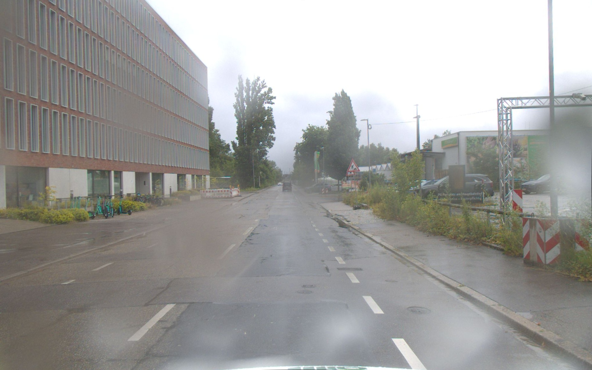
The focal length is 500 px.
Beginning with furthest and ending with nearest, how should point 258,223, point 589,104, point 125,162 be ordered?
point 125,162, point 258,223, point 589,104

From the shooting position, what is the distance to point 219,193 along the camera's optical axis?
64196 millimetres

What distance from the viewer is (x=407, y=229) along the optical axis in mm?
17204

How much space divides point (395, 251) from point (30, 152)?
92.6ft

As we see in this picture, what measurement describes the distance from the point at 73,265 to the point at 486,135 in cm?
6982

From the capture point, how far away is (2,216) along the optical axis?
24619 millimetres

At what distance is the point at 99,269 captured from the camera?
1048 centimetres

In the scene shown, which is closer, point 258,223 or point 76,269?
point 76,269

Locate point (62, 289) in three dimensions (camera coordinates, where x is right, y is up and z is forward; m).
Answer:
(-4.07, -1.74, 8.49)

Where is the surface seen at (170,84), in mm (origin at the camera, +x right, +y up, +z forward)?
(-16957, 12116, 64727)

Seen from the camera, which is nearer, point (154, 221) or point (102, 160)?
point (154, 221)

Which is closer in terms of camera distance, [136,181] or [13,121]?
[13,121]

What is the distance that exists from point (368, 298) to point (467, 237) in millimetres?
6773

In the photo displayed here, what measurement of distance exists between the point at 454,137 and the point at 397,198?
57.5 meters

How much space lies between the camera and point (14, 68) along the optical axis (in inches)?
1199

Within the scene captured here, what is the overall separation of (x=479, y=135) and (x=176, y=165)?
142ft

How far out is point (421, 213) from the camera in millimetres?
17228

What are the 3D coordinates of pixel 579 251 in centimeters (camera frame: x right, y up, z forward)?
(488, -116, 872)

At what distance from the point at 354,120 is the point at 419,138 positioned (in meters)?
49.6

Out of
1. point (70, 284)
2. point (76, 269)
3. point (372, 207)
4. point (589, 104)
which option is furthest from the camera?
point (372, 207)

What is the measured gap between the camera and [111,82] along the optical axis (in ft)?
149

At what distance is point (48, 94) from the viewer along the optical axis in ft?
113

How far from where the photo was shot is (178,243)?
48.5 ft
